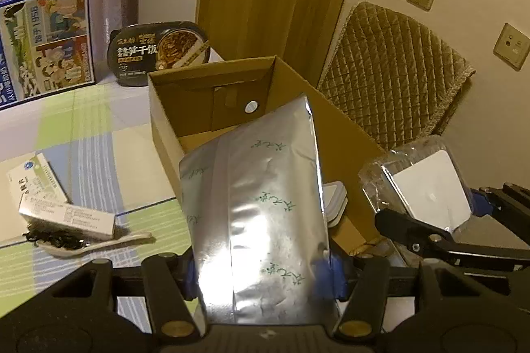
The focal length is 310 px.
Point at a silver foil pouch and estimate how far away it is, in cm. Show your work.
Location: (251, 183)
Endpoints: (189, 228), (323, 211)
Size in the image = sqrt((323 - 189)**2 + (228 - 211)**2) = 135 px
Real size ~ 5.6 cm
Depth = focal length * real size / size in the image = 310 * 5.6 / 135 = 12.9 cm
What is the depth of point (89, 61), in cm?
51.4
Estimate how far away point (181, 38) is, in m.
0.56
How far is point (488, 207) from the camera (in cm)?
18.0
